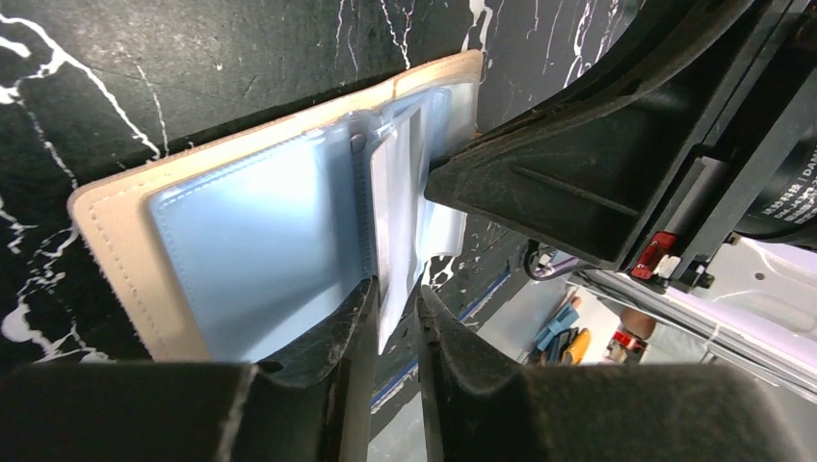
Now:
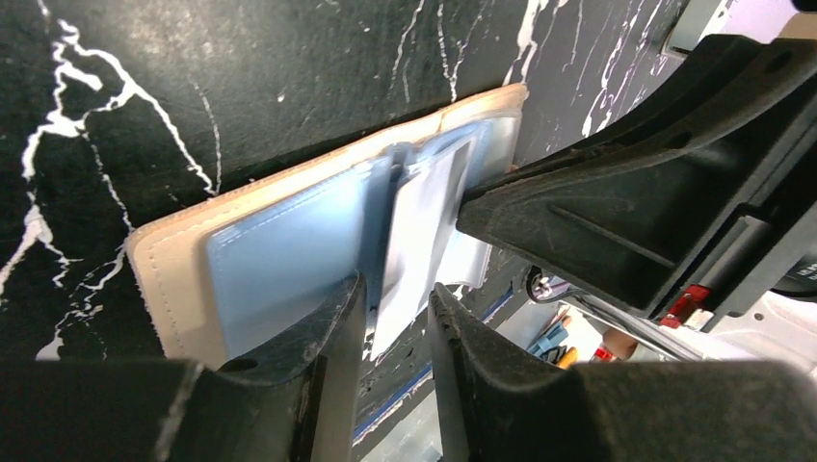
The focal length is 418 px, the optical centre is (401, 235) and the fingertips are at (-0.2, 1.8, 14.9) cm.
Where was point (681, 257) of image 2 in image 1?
[644, 205]
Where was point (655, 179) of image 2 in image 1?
[613, 130]
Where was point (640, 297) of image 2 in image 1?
[609, 250]
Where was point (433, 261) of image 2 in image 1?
[411, 235]
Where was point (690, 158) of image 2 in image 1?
[642, 104]
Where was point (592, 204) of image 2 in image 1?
[554, 161]
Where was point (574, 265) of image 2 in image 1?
[544, 224]
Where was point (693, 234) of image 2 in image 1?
[653, 181]
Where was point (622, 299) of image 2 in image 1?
[593, 254]
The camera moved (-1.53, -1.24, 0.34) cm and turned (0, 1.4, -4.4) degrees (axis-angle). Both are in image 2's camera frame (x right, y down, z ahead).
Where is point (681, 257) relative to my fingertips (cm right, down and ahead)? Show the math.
In image 1: (644, 205)
Lens distortion: small
Without the rotation = (644, 205) rotated by (0, -1.4, 4.4) degrees = (632, 223)
Disparity in x = 632 - 681 = -49 px
Pixels from centre = 632 - 401 = 231 px
Depth = (focal length × move right - pixels from centre × move ahead) / disparity = (418 × (-1.53) - 231 × 0.34) / (-49) = (-639.54 - 78.54) / (-49) = -718.08 / (-49) = 14.7 cm
Right of the camera ≈ 10.0 cm
Down from the camera ≈ 0.8 cm
Offset = (right, down, depth) - fingertips = (10.0, 0.8, 14.7) - (-0.2, 1.8, 14.9) = (10.2, -1.0, -0.2) cm
Would the fingertips close on that exact spot? no
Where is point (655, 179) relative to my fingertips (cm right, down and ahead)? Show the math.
In image 1: (613, 130)
Lens distortion: small
Without the rotation = (613, 130) rotated by (0, -1.4, 4.4) degrees = (608, 147)
Disparity in x = 608 - 655 = -47 px
Pixels from centre = 608 - 401 = 207 px
Depth = (focal length × move right - pixels from centre × move ahead) / disparity = (418 × (-1.53) - 207 × 0.34) / (-47) = (-639.54 - 70.38) / (-47) = -709.92 / (-47) = 15.1 cm
Right of the camera = (x - centre x) × depth / focal length = (655 - 401) × 15.1 / 418 = 9.2 cm
Down from the camera = (y - centre y) × depth / focal length = (179 - 235) × 15.1 / 418 = -2.0 cm
Offset = (right, down, depth) - fingertips = (9.2, -2.0, 15.1) - (-0.2, 1.8, 14.9) = (9.4, -3.8, 0.2) cm
Would the fingertips close on that exact spot? no
